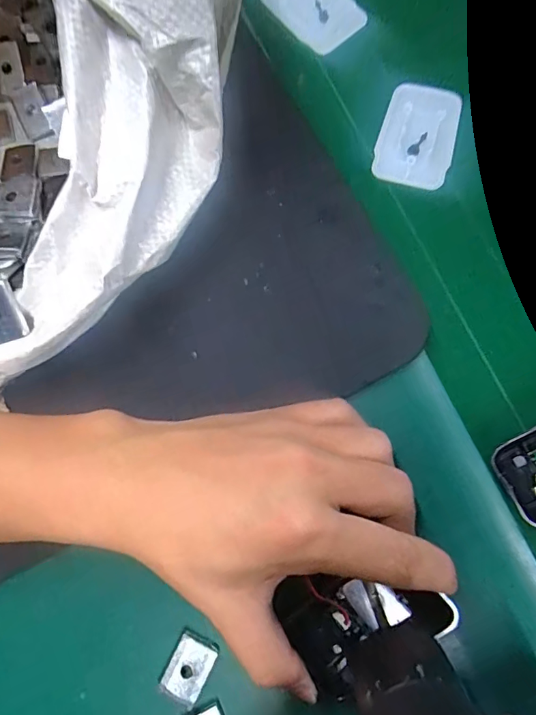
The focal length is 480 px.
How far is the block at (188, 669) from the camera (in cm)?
22.8
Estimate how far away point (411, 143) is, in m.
0.29
